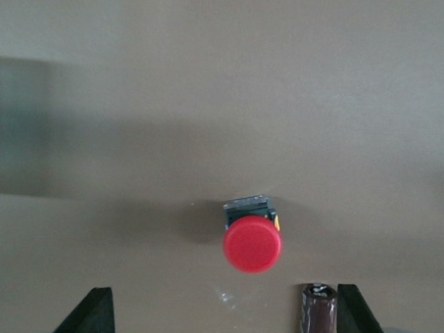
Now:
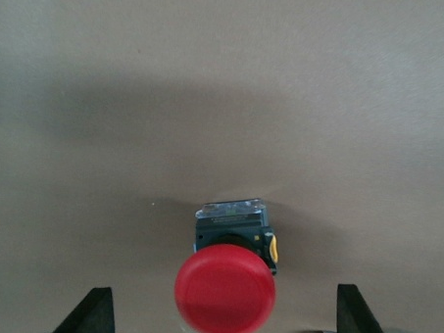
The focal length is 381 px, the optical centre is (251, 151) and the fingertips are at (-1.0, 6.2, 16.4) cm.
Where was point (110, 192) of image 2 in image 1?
[162, 198]
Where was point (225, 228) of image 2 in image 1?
[245, 211]
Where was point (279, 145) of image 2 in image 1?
[274, 158]
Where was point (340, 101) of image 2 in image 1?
[311, 126]
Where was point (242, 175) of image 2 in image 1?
[251, 180]
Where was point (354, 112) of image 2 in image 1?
[321, 133]
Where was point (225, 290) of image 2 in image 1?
[253, 241]
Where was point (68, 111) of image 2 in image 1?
[131, 145]
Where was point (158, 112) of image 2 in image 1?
[192, 142]
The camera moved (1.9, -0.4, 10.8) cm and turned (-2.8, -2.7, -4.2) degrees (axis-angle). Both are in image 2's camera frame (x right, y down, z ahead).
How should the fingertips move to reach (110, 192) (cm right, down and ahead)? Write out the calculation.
In image 1: (162, 198)
Lens distortion: small
Corrected for the turn = (162, 198) rotated by (2.8, 2.7, 4.2) degrees = (179, 173)
Parallax in x = 179 - 110 = 69 px
Pixels from centre = 179 - 251 = -72 px
Depth = (focal length · move right - pixels from centre · move ahead) / parallax = (381 · 1.9 - (-72) · 10.8) / 69 = (723.9 - (-777.6)) / 69 = 1501.5 / 69 = 21.8 cm
Right of the camera = (x - centre x) · depth / focal length = (110 - 251) · 21.8 / 381 = -8.1 cm
Down from the camera = (y - centre y) · depth / focal length = (192 - 151) · 21.8 / 381 = 2.3 cm
From the fingertips = (right, down, depth) - fingertips = (-8.1, 2.3, 21.8) - (-1.0, 6.2, 16.4) = (-7.1, -3.9, 5.4) cm
Between the fingers? no
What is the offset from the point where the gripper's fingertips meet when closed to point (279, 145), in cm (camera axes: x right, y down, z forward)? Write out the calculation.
In image 1: (274, 158)
Lens distortion: small
Corrected for the turn = (274, 158) rotated by (2.8, 2.7, 4.2) degrees = (292, 142)
Parallax in x = 292 - 279 = 13 px
Pixels from centre = 292 - 251 = 41 px
Depth = (focal length · move right - pixels from centre · move ahead) / parallax = (381 · 1.9 - 41 · 10.8) / 13 = (723.9 - 442.8) / 13 = 281.1 / 13 = 21.6 cm
Right of the camera = (x - centre x) · depth / focal length = (279 - 251) · 21.6 / 381 = 1.6 cm
Down from the camera = (y - centre y) · depth / focal length = (145 - 151) · 21.6 / 381 = -0.3 cm
From the fingertips = (right, down, depth) - fingertips = (1.6, -0.3, 21.6) - (-1.0, 6.2, 16.4) = (2.6, -6.5, 5.2) cm
Between the fingers? no
